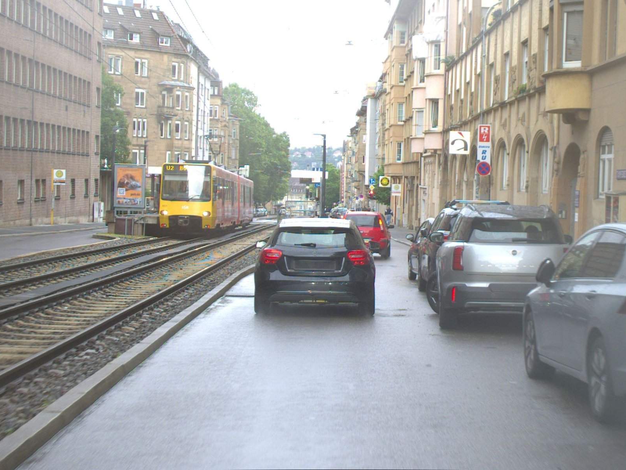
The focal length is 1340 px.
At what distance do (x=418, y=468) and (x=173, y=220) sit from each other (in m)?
55.0

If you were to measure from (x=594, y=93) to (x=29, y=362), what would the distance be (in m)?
22.1

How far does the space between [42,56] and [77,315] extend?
191ft

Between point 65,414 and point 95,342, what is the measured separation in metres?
5.68

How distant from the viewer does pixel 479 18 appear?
62653mm

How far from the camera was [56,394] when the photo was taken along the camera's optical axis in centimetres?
1069

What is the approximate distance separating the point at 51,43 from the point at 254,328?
200ft

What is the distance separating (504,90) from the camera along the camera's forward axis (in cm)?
5401

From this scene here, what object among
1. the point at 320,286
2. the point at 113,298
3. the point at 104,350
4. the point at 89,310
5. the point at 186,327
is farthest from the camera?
the point at 113,298

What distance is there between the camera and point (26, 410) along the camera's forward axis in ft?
33.3

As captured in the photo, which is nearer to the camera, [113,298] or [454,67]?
[113,298]

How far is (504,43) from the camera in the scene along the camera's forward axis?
2092 inches

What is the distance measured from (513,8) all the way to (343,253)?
3376 cm

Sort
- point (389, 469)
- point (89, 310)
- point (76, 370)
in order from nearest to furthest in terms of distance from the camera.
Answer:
point (389, 469) < point (76, 370) < point (89, 310)

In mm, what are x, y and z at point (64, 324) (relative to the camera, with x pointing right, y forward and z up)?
(-3392, 18351, -1207)

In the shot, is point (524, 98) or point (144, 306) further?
point (524, 98)

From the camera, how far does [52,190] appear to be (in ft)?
257

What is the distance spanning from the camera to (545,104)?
42117mm

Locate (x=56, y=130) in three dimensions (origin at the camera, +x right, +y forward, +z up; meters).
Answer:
(-15.07, 79.16, 6.12)

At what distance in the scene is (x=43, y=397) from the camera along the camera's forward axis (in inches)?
427

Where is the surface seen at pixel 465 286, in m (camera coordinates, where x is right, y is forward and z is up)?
(1.93, 16.93, -0.64)

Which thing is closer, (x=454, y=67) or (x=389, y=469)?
(x=389, y=469)

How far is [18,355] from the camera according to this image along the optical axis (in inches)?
562
